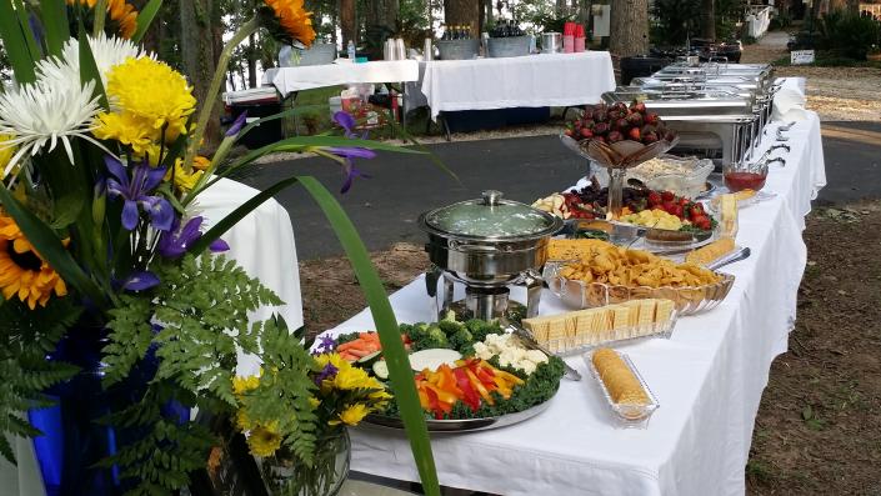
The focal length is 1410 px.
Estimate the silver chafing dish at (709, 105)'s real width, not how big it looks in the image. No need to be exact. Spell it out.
twenty-nine centimetres

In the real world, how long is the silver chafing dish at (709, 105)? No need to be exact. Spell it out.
fifty-four centimetres

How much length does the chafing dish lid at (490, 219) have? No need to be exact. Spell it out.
twenty-nine centimetres

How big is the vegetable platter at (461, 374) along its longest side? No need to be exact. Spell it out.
forty-four centimetres

